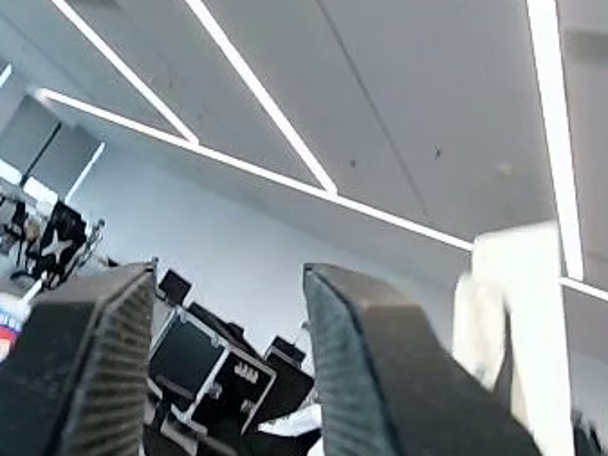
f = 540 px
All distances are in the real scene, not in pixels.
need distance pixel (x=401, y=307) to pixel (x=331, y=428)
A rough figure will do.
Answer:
23mm
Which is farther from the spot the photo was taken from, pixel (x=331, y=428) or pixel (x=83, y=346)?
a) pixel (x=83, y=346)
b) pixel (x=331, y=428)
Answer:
b
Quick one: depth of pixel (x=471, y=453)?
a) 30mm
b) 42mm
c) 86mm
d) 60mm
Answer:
d
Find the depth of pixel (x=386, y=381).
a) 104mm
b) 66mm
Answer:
b
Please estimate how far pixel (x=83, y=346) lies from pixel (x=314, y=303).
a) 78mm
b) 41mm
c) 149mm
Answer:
b
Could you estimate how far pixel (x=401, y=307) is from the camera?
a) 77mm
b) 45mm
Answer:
a
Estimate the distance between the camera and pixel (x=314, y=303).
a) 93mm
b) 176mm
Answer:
a
